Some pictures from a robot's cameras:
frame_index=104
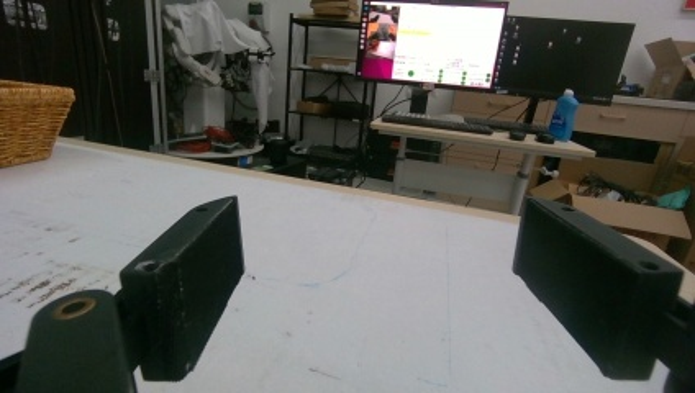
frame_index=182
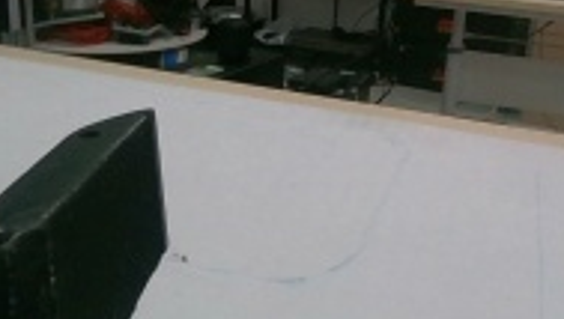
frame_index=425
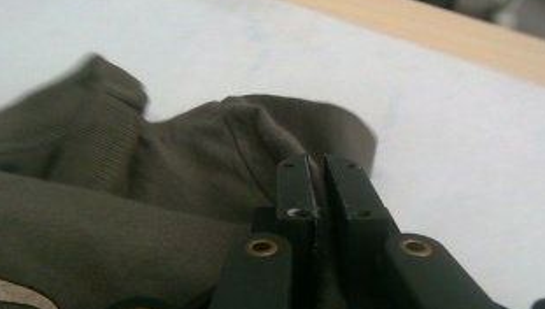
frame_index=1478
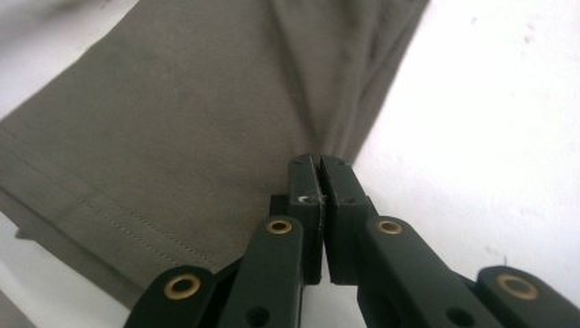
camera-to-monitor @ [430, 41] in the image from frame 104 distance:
1.51 meters.
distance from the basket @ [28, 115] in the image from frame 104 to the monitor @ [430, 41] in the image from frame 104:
1.44 meters.
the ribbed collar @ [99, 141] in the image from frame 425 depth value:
0.14 meters.
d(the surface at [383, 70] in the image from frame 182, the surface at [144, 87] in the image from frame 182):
2.37 meters.
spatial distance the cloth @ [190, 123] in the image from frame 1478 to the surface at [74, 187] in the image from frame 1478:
0.05 meters.
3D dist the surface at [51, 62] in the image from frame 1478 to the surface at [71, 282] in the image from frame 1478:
0.15 meters.
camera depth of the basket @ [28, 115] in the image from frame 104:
0.40 meters.
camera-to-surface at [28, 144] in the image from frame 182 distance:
0.36 meters.
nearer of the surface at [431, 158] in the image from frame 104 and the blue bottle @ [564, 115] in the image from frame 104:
The blue bottle @ [564, 115] in the image from frame 104.
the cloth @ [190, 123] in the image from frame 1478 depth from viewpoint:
0.14 meters.
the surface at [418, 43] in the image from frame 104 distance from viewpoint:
1.52 meters.
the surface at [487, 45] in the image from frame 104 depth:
1.44 meters.
